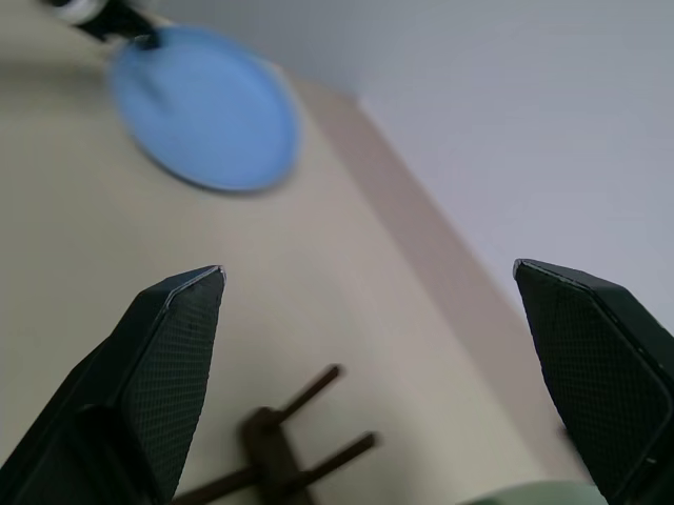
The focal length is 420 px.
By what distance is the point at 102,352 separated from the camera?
6.4cm

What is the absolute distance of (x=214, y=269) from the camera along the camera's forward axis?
9.9cm

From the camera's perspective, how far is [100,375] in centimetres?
6.0

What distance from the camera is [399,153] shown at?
0.747m

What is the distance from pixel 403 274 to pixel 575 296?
0.466 metres

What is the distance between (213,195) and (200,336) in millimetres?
334

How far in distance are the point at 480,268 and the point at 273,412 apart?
486 millimetres

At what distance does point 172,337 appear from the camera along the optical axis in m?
0.072

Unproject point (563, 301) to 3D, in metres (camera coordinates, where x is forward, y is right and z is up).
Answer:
(0.080, 0.045, -0.009)

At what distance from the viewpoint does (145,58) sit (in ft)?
1.350

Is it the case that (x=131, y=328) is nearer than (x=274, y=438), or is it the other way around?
(x=131, y=328)

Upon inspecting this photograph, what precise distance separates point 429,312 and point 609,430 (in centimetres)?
45.2

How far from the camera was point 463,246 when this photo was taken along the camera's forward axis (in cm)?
67.6

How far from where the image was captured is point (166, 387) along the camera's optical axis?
0.070m

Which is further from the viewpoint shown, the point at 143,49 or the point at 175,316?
the point at 143,49

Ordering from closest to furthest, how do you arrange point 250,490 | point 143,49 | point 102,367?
point 102,367 → point 250,490 → point 143,49

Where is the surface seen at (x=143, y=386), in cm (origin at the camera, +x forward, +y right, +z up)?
(6.3, -2.8, -2.0)

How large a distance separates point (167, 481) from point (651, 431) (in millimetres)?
76

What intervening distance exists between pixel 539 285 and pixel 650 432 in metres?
0.035

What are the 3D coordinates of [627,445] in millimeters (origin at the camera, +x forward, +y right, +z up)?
(64, 46, -30)

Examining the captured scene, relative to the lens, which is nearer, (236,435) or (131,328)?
(131,328)

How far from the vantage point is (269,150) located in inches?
19.65

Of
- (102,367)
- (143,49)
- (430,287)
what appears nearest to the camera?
(102,367)
